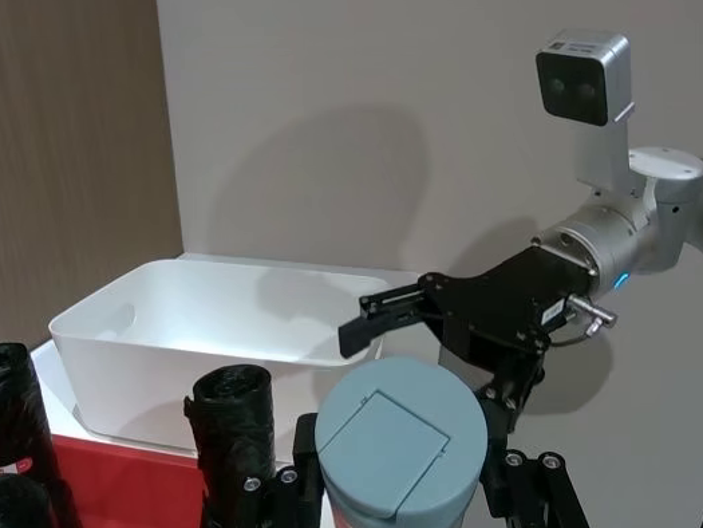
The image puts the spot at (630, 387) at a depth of 93.3 centimetres.
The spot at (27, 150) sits 63.6 centimetres from the camera.
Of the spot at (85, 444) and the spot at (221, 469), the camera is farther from the spot at (85, 444).
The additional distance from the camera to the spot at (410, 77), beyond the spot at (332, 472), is 66.3 centimetres.
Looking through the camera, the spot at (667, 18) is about 71.6 centimetres away.
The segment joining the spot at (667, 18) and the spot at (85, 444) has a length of 86.6 centimetres.
